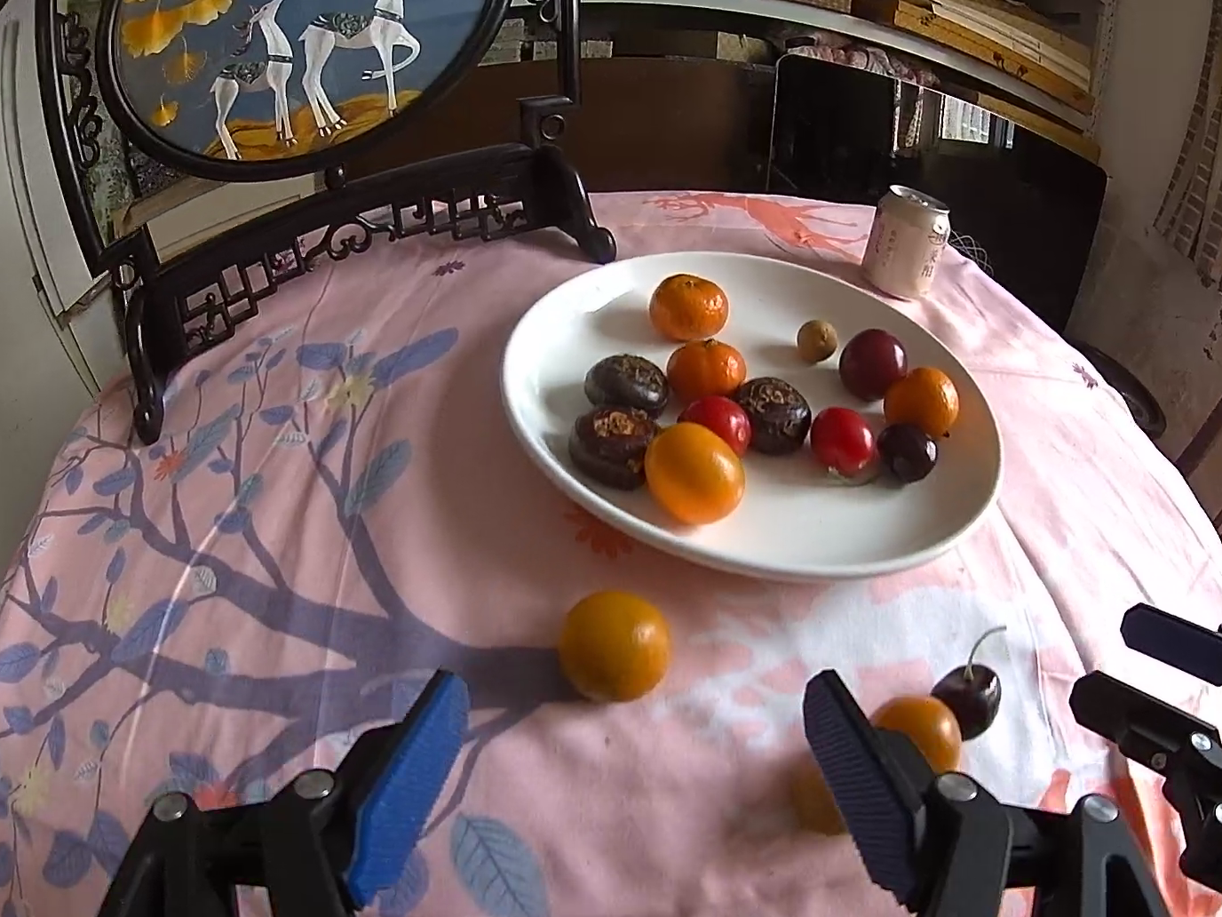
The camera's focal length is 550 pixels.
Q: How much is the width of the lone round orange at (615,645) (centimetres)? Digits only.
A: 3.6
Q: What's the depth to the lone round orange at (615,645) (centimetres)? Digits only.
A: 16.2
